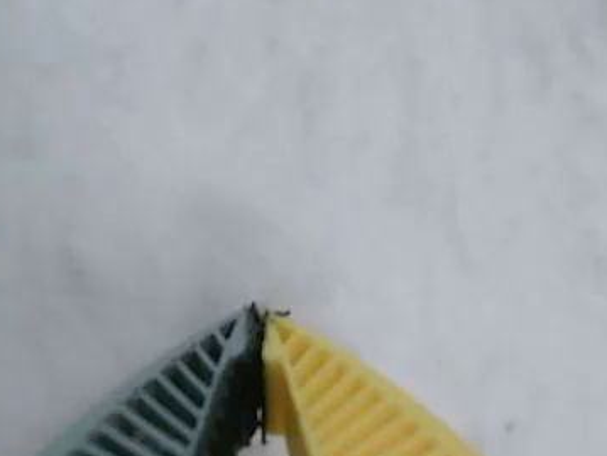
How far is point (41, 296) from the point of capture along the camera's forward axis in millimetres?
138

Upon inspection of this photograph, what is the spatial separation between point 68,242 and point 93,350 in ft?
0.066

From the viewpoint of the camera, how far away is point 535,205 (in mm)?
136

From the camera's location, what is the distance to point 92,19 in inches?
5.56

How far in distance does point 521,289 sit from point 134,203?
0.071 meters

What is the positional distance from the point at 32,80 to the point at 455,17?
79mm

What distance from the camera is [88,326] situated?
0.138 metres

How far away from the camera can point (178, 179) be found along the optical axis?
0.139m

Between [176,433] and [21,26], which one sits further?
[21,26]

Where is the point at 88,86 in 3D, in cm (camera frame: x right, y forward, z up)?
(-4.0, 14.0, 2.6)

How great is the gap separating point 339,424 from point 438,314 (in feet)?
0.127

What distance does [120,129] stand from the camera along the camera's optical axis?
0.459ft

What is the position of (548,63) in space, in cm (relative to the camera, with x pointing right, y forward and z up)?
(4.4, 13.7, 3.0)

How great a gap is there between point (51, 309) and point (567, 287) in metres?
0.092

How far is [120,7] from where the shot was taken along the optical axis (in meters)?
0.141

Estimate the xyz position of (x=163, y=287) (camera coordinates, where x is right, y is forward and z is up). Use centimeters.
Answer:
(-2.5, 13.8, -1.1)

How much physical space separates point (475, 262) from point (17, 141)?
86mm

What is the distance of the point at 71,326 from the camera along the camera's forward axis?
138 millimetres

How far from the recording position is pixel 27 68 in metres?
0.141
